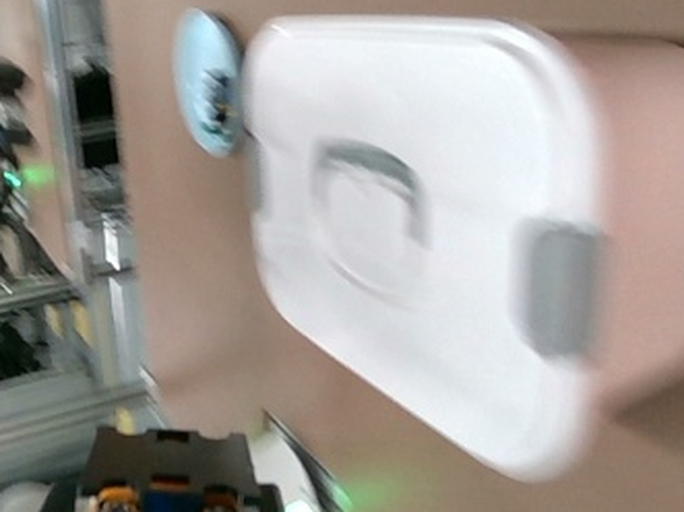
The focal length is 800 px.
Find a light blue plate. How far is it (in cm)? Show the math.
Pixel: (207, 56)
Edges: (206, 13), (210, 153)
Span in pixels = √((210 − 206)² + (153 − 13)²) = 140 px
Physical span ≈ 18.6 cm
Distance = focal length × physical span / span in pixels = 800 × 18.6 / 140 = 106.3 cm
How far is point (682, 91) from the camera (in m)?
0.398
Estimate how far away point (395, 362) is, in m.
0.516
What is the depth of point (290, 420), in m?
1.056
